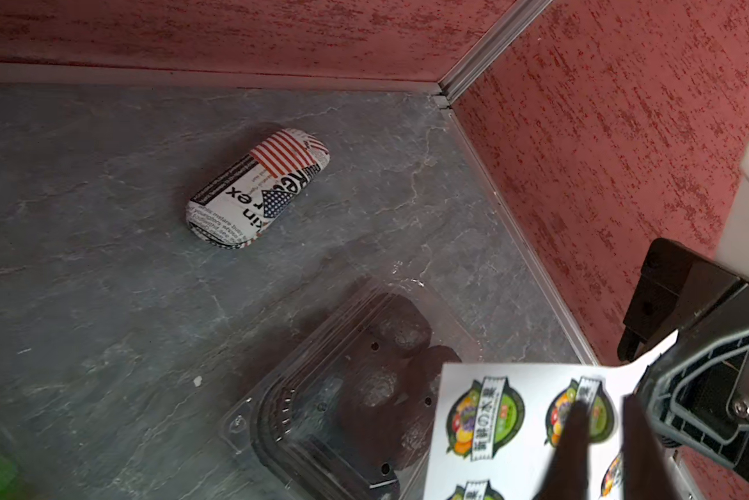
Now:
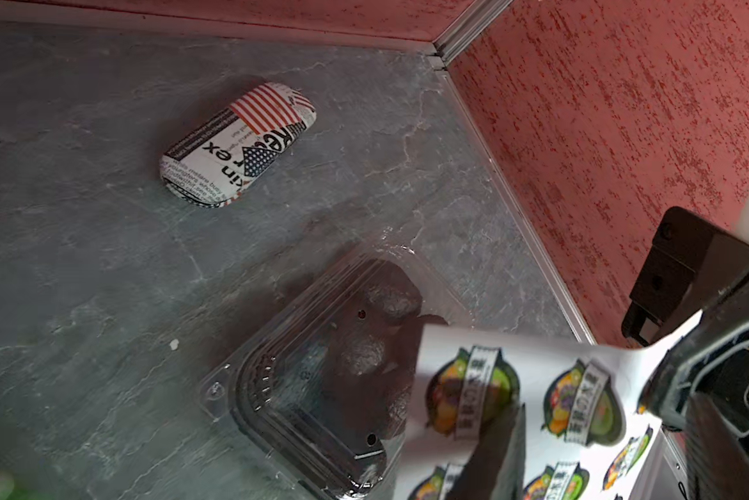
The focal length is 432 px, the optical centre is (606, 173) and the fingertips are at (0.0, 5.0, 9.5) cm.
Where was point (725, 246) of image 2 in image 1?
[703, 272]
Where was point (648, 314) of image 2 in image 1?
[640, 337]
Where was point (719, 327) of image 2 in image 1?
[695, 344]
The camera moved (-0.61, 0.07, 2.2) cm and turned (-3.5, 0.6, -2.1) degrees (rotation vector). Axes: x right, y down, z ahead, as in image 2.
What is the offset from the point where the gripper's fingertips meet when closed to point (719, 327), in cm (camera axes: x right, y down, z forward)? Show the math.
Match in image 1: (695, 344)
Lens distortion: small
Corrected for the turn = (695, 344) rotated by (3.5, -0.6, 2.1) degrees = (683, 317)
Shift in x = 683 - 719 = -36 px
Pixels from centre = 683 - 606 = 77 px
Depth = (focal length · move right - pixels from centre · move ahead) / shift = (432 · (-0.61) - 77 · 2.2) / (-36) = (-263.52 - 169.4) / (-36) = -432.92 / (-36) = 12.0 cm
Right of the camera ≈ 3.2 cm
Down from the camera ≈ 4.0 cm
Offset = (right, down, depth) - fingertips = (3.2, 4.0, 12.0) - (0.0, 5.0, 9.5) = (3.2, -1.0, 2.5) cm
If I closed now, would that point be between the fingertips? no
